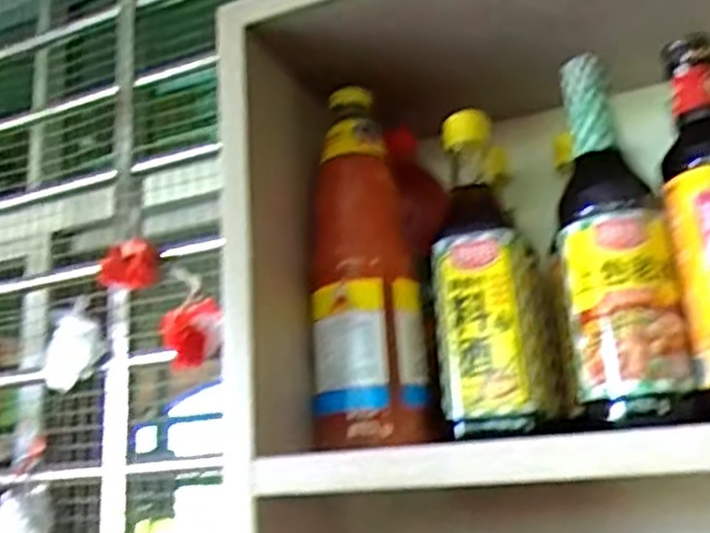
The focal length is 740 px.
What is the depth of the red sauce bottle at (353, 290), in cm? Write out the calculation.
Edge pixels: (357, 85), (357, 448)
True size ≈ 26.3 cm
Apparent size = 448 − 85 = 363 px
Distance from the camera = focal length × true size / apparent size = 740 × 26.3 / 363 = 53.6 cm
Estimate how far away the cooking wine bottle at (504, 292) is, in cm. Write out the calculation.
Edge pixels: (473, 107), (502, 434)
True size ≈ 23.1 cm
Apparent size = √((502 − 473)² + (434 − 107)²) = 328 px
Distance from the camera = focal length × true size / apparent size = 740 × 23.1 / 328 = 52.1 cm
